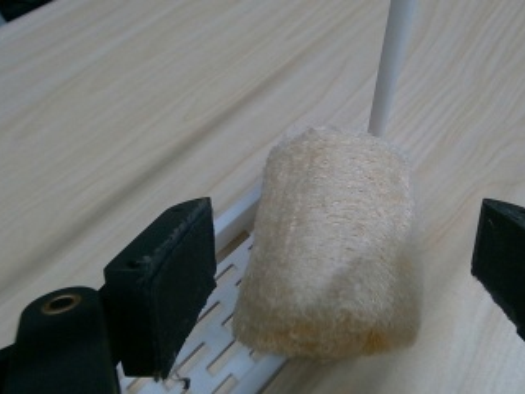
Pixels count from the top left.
What's the grasp width for the loofah sponge seen at <328, 301>, in inches? Reply in plain English.
Looks like 2.0 inches.
How far is the white rod seen at <396, 36> from me, looking through this camera, in inches? Reply in plain English.
It's about 4.7 inches away.
What length does the loofah sponge seen at <328, 301> have, in inches? Reply in plain English.
close to 3.0 inches
distance camera the loofah sponge seen at <328, 301>
[inches] Reply in plain English.
The loofah sponge seen at <328, 301> sits about 4.1 inches away.
